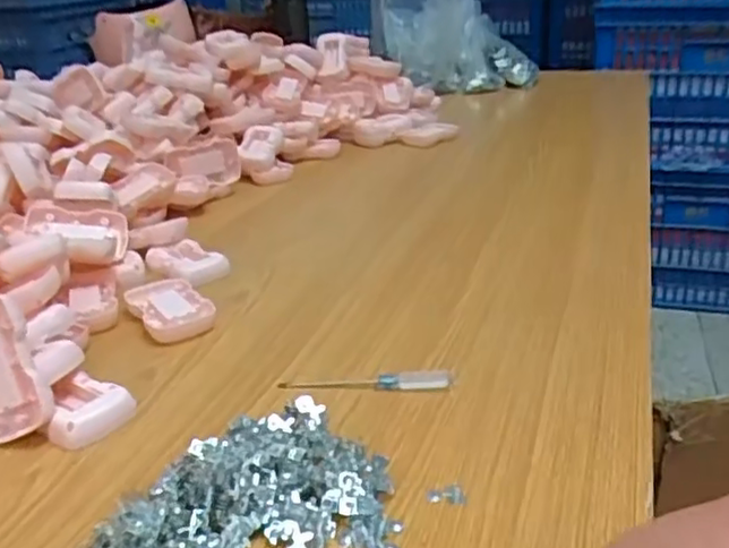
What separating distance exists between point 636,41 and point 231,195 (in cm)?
121.8

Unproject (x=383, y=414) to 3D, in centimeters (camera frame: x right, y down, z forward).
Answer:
(1.2, 9.2, 48.7)

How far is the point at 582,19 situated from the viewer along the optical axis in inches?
95.50

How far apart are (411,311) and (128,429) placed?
0.256 meters

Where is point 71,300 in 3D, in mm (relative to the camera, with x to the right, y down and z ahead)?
(-259, 24, 660)

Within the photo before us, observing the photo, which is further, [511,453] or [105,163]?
[105,163]

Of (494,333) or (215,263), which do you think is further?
(215,263)

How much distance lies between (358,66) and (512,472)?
0.929m

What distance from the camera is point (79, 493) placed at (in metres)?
0.429

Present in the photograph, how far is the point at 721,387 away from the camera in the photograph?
1896mm

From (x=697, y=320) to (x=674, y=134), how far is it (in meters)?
0.594

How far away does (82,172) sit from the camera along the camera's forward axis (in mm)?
787

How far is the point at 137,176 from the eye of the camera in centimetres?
86.5

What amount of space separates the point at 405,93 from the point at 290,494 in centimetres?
91.2

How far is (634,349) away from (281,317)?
0.279 meters

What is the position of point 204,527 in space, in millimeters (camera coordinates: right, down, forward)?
(-82, 129, 380)

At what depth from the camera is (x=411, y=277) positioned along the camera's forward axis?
69.0cm

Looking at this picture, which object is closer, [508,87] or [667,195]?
[508,87]

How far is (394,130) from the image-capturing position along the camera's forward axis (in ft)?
3.691

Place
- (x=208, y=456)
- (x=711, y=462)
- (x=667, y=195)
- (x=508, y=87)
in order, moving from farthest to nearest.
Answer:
(x=667, y=195)
(x=508, y=87)
(x=711, y=462)
(x=208, y=456)

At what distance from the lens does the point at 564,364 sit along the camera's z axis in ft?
1.711

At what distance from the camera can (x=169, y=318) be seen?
602mm

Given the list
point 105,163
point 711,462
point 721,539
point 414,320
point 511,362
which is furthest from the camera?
point 711,462
